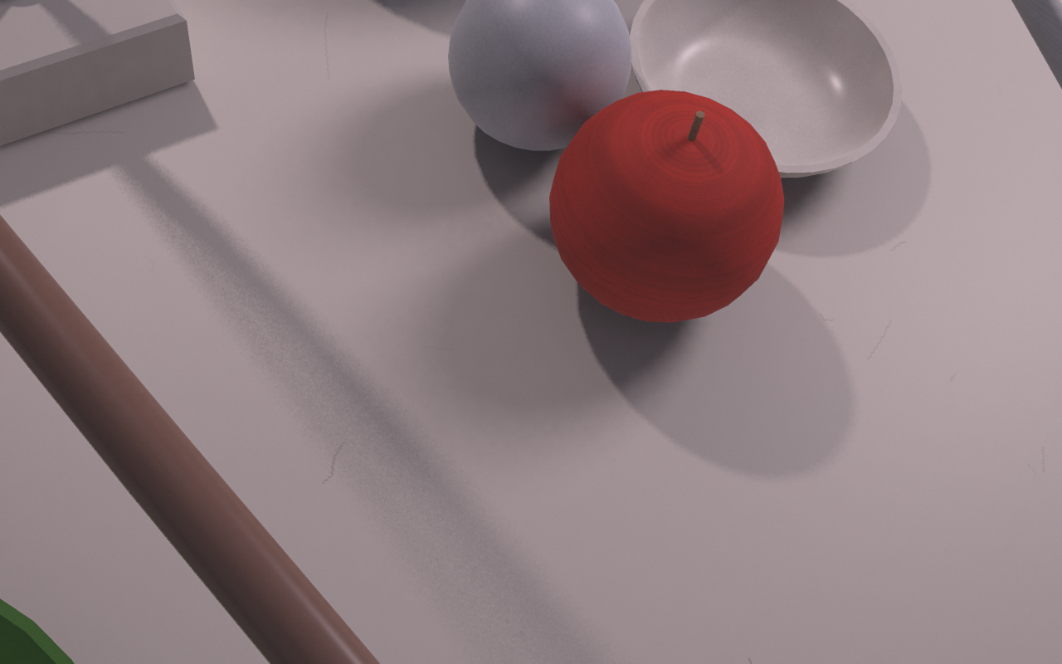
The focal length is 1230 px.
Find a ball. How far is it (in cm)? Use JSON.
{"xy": [538, 66], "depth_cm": 37.9}
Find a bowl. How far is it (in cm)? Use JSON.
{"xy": [777, 72], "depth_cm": 45.6}
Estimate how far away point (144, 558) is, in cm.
33.5
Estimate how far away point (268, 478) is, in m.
0.351
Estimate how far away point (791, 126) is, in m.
0.443
